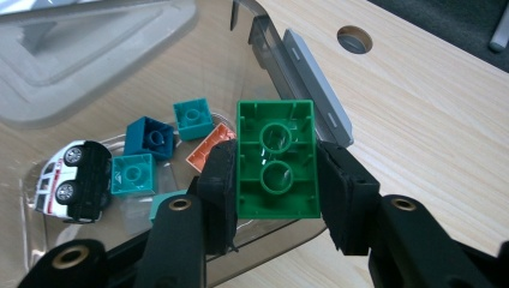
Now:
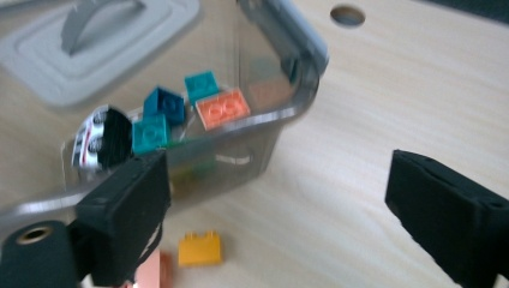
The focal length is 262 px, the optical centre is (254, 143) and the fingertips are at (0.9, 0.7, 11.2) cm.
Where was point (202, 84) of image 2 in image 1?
[194, 114]
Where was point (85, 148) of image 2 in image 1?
[53, 191]
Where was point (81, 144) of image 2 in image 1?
[47, 183]
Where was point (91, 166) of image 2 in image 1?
[59, 215]
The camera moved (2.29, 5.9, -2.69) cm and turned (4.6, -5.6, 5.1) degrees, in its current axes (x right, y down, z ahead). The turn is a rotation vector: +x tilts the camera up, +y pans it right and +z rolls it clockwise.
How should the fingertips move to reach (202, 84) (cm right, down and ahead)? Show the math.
Same point in image 1: (194, 114)
Lens distortion: small
Corrected for the turn = (194, 114) rotated by (-4.6, 5.6, -5.1) degrees = (219, 140)
Disparity in y = 140 - 84 = 56 px
Pixels from centre = 140 - 143 = -3 px
Depth = (focal length * move down - pixels from centre * move ahead) / disparity = (262 * 5.9 - (-3) * (-2.69)) / 56 = (1545.8 - 8.07) / 56 = 1537.73 / 56 = 27.5 cm
Right of the camera = (x - centre x) * depth / focal length = (202 - 254) * 27.5 / 262 = -5.5 cm
Down from the camera = (y - centre y) * depth / focal length = (84 - 143) * 27.5 / 262 = -6.2 cm
Offset = (right, down, depth) - fingertips = (-5.5, -6.2, 27.5) - (0.9, 0.7, 11.2) = (-6.4, -6.9, 16.3) cm
Would the fingertips close on that exact spot? no
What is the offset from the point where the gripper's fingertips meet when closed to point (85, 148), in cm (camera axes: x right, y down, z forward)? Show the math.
Same point in image 1: (53, 191)
Lens distortion: small
Corrected for the turn = (53, 191) rotated by (-4.6, 5.6, -5.1) degrees = (93, 225)
Disparity in y = 225 - 148 = 77 px
Pixels from centre = 225 - 143 = 82 px
Depth = (focal length * move down - pixels from centre * move ahead) / disparity = (262 * 5.9 - 82 * (-2.69)) / 77 = (1545.8 - (-220.58)) / 77 = 1766.38 / 77 = 22.9 cm
Right of the camera = (x - centre x) * depth / focal length = (85 - 254) * 22.9 / 262 = -14.8 cm
Down from the camera = (y - centre y) * depth / focal length = (148 - 143) * 22.9 / 262 = 0.4 cm
Offset = (right, down, depth) - fingertips = (-14.8, 0.4, 22.9) - (0.9, 0.7, 11.2) = (-15.7, -0.3, 11.7) cm
Would the fingertips close on that exact spot? no
